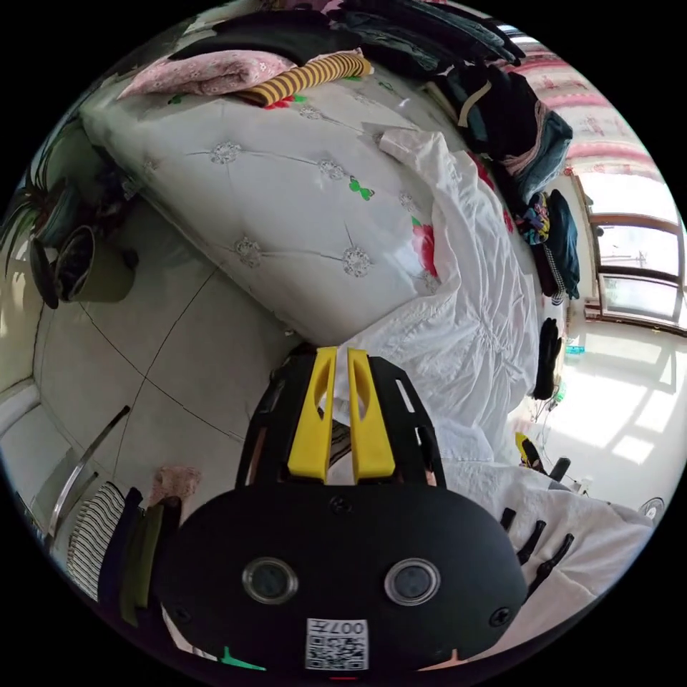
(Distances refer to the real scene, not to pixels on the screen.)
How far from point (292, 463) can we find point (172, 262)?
3.332 ft

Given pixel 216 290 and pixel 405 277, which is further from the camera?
pixel 216 290

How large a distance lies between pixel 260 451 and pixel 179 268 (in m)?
0.982

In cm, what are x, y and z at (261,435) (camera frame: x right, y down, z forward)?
(-3.2, 3.3, 6.9)

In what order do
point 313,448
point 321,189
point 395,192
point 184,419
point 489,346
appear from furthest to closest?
point 184,419
point 489,346
point 395,192
point 321,189
point 313,448

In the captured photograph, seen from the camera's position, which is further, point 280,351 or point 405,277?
point 280,351

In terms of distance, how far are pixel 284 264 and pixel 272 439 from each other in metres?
0.155

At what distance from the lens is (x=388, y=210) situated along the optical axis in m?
0.202

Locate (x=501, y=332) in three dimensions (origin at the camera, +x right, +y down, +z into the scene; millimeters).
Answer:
(306, -35, 322)

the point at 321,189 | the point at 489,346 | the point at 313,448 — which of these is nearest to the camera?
the point at 313,448

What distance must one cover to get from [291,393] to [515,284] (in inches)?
19.18

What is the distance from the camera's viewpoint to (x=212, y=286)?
0.730m

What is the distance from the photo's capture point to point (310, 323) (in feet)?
0.713

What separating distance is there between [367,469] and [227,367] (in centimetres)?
91.6

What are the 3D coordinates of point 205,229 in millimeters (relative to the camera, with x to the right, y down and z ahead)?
(-143, -123, 154)

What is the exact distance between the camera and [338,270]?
0.601ft

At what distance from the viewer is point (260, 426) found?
72 mm

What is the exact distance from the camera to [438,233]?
240mm

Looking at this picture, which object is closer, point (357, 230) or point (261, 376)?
point (357, 230)

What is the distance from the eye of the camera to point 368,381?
0.095 meters

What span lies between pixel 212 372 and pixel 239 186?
85.0 centimetres

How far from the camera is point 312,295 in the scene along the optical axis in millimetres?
189

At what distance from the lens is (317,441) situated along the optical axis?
0.227ft
